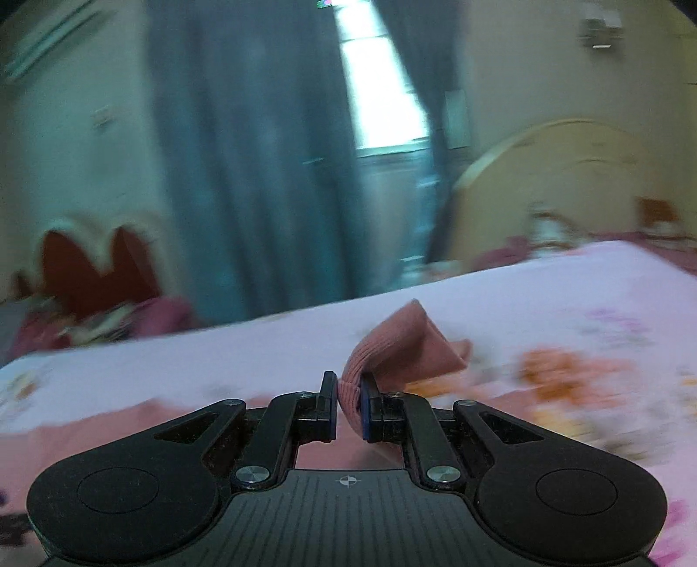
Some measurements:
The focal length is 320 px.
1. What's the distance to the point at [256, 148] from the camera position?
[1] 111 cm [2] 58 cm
[1]
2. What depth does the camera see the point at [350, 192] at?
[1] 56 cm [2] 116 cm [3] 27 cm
[2]
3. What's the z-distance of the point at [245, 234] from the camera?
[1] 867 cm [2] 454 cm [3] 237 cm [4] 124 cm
[4]
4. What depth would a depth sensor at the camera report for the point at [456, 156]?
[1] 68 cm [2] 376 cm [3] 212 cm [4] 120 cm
[4]
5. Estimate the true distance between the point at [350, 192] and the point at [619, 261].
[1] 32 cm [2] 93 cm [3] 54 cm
[2]
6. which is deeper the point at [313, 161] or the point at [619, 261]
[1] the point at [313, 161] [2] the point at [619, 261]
[1]
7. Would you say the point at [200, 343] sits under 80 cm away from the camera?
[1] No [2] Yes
[2]
